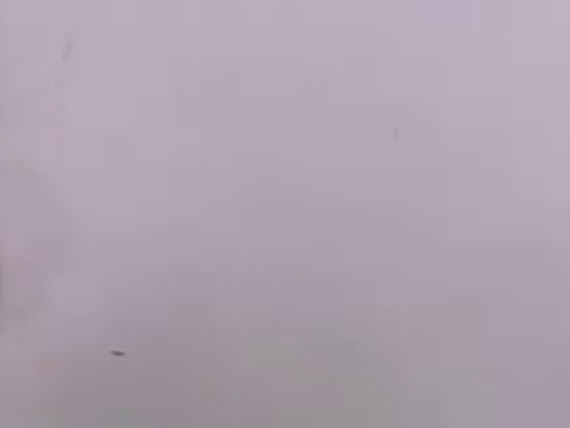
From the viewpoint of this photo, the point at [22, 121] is 8.7 inches away.
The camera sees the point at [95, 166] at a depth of 8.8 inches.
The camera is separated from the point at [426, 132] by 9.3 inches.
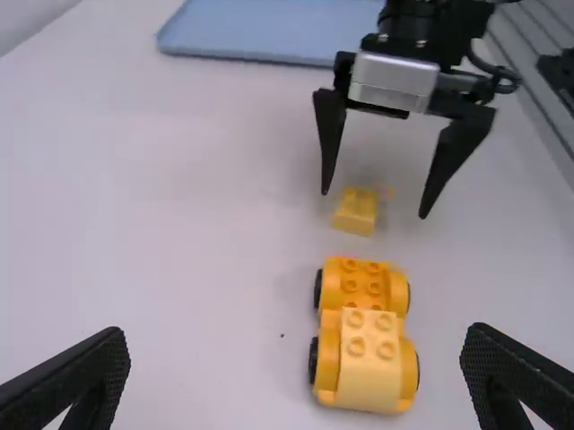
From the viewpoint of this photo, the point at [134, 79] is 16.9 inches away.
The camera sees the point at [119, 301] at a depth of 9.4 inches.
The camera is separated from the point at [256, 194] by 12.3 inches.
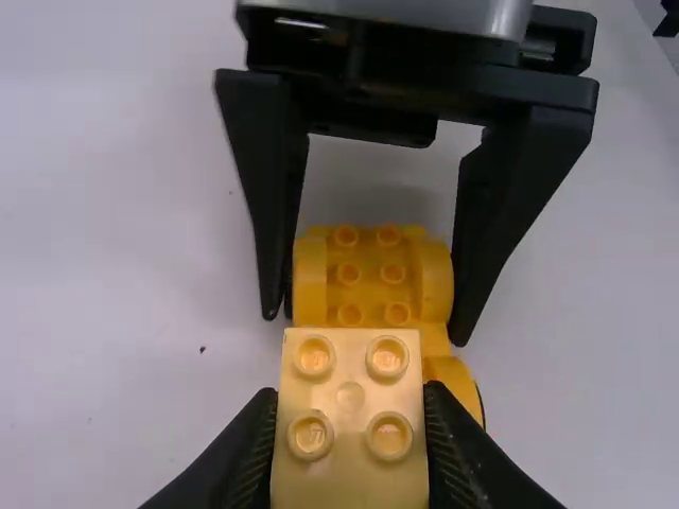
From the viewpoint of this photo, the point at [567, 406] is 6.0 inches away.
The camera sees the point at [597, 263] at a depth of 7.4 inches.
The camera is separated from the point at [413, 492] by 3.1 inches.
